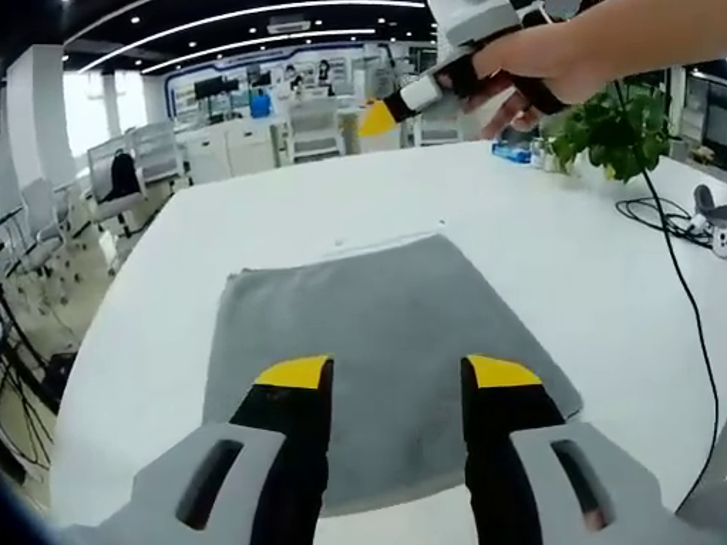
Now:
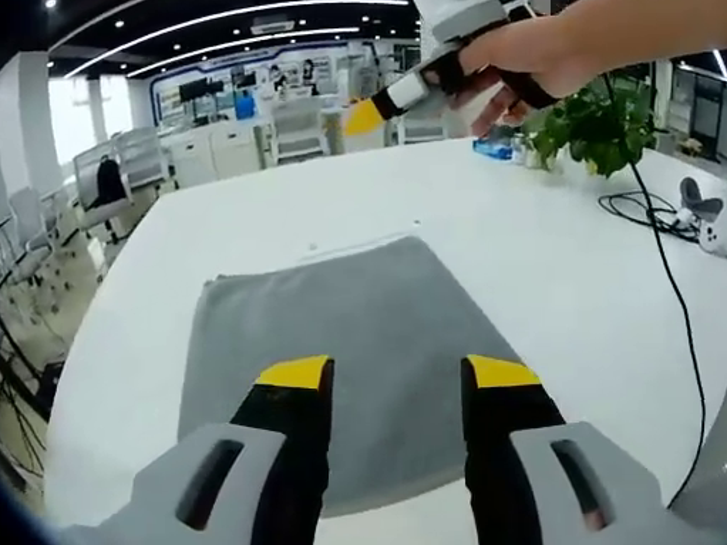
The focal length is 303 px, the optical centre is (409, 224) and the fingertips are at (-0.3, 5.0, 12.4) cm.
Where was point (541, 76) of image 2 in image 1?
[553, 81]
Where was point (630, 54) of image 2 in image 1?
[642, 61]
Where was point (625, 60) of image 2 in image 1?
[636, 67]
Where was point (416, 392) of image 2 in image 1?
[443, 388]
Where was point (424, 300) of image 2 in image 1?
[451, 298]
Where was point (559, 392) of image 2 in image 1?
[587, 392]
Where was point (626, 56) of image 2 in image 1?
[638, 63]
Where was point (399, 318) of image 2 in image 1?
[426, 314]
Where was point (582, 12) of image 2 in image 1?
[596, 18]
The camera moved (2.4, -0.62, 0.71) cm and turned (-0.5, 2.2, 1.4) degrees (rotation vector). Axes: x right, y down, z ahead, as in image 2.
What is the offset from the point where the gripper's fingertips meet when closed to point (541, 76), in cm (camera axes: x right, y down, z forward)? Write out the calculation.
In image 1: (553, 81)
Lens distortion: too large to triangulate
Depth ~ 20.3 cm
Right of the camera ~ 10.5 cm
Down from the camera ~ -11.8 cm
Offset = (right, down, depth) - fingertips = (10.5, -11.8, 20.3) - (-0.3, 5.0, 12.4) = (10.8, -16.8, 7.9) cm
Between the fingers? no
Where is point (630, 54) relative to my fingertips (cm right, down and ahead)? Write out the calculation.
In image 1: (642, 61)
Lens distortion: too large to triangulate
Depth ~ 13.9 cm
Right of the camera ~ 15.0 cm
Down from the camera ~ -11.5 cm
Offset = (right, down, depth) - fingertips = (15.0, -11.5, 13.9) - (-0.3, 5.0, 12.4) = (15.3, -16.5, 1.5) cm
Between the fingers? no
